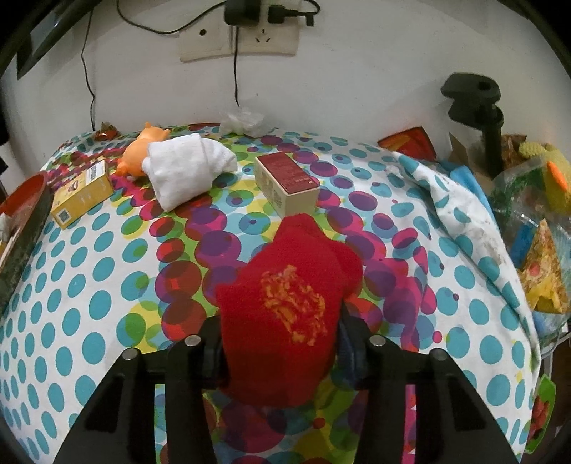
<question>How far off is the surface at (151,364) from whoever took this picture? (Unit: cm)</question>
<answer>approximately 6.3 cm</answer>
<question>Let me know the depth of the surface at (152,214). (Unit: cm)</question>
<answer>approximately 17.1 cm</answer>
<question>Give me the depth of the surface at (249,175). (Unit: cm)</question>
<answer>approximately 20.9 cm</answer>
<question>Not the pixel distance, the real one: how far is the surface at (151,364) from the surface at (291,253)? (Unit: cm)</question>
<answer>approximately 7.5 cm</answer>
